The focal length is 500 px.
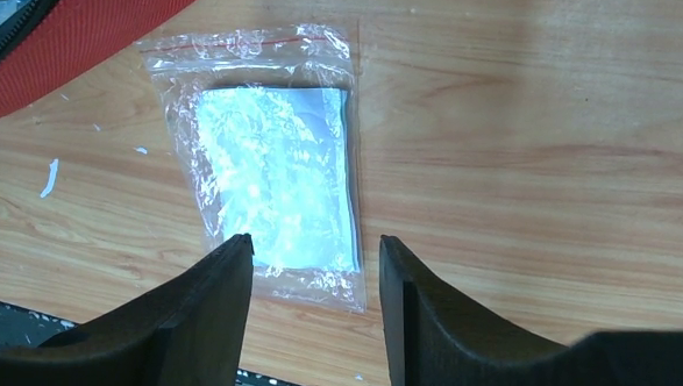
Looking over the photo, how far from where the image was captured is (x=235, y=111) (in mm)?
214

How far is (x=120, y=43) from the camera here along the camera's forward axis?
17.7cm

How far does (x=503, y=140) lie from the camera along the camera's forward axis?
18.8 centimetres

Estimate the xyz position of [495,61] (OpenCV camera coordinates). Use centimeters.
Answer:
(5.4, -4.7, 17.6)

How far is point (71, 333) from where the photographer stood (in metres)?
0.076

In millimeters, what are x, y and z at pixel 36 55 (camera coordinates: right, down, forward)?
(-88, -40, 141)

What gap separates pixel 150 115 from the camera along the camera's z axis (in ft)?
0.763

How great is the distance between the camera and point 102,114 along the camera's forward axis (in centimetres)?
24.1

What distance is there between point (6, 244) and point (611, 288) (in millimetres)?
342

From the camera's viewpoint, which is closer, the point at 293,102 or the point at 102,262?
the point at 293,102

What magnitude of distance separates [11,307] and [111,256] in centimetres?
12.3

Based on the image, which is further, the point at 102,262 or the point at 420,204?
the point at 102,262

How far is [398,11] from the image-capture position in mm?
177

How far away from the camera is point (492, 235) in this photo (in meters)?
0.208

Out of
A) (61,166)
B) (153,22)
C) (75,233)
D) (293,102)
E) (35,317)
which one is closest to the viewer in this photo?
(153,22)

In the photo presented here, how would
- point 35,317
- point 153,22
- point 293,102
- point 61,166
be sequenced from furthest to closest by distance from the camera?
point 35,317 → point 61,166 → point 293,102 → point 153,22

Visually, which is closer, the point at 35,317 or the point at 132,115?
the point at 132,115

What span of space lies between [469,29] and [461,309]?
117mm

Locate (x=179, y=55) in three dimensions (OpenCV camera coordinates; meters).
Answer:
(-0.070, -0.059, 0.213)

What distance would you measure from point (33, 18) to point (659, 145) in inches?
7.69

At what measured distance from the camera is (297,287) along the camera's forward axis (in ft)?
0.835

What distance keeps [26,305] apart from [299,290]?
0.215 metres

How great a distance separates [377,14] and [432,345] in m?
0.139
